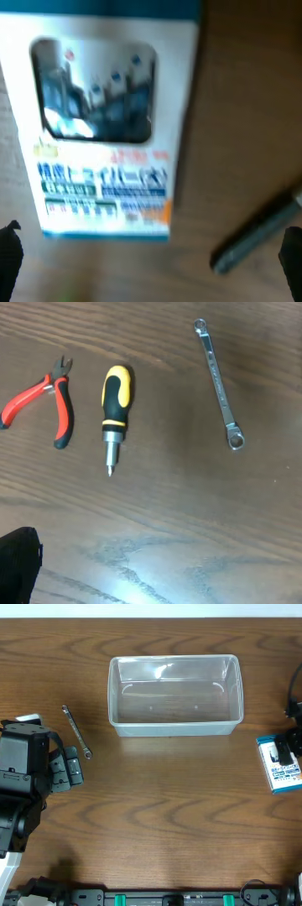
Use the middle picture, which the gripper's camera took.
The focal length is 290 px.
Is the yellow-and-black screwdriver near (114, 402) found on the right side of the jaws from the camera's view? True or false? false
Should the TCP slide left or right to align with the silver wrench near (218, 382)? right
Would the gripper still be short of the yellow-and-black screwdriver near (114, 402) after advancing 0.096 metres in the direction it points? True or false? true
